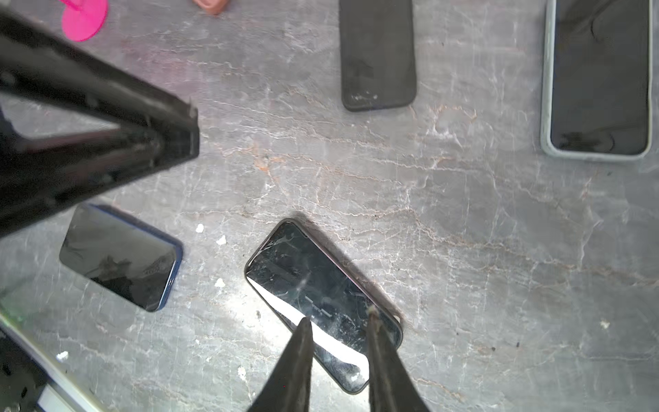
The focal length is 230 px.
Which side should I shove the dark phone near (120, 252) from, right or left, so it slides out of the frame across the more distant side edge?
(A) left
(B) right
(A)

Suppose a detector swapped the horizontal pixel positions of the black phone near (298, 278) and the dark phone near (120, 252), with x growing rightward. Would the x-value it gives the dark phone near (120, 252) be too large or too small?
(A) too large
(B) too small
(A)

